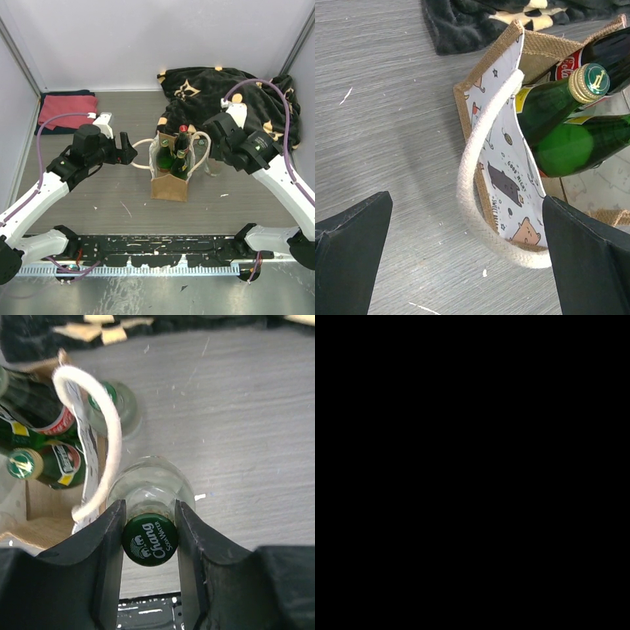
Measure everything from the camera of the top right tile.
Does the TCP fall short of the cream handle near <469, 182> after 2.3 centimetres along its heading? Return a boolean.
False
